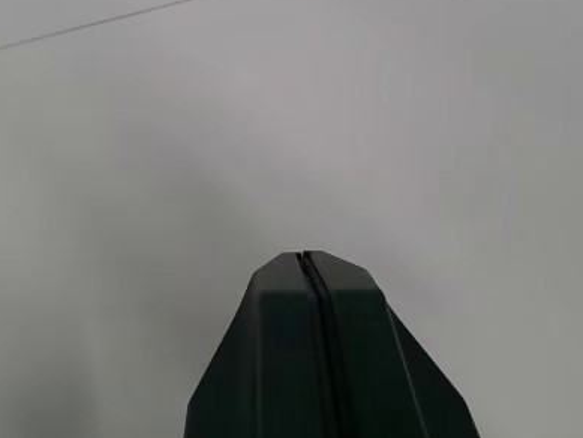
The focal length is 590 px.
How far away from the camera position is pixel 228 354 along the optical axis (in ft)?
0.229

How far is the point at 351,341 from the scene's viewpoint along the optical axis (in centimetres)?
6.7

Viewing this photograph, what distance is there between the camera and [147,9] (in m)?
0.247

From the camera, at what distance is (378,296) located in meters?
0.074

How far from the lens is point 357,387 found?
6.3 centimetres

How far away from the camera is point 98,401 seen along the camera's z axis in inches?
5.47

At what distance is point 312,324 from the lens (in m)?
0.070

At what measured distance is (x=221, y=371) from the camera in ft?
0.223

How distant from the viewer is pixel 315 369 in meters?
0.065

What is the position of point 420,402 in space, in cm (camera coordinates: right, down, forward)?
(1.4, 2.0, 6.4)
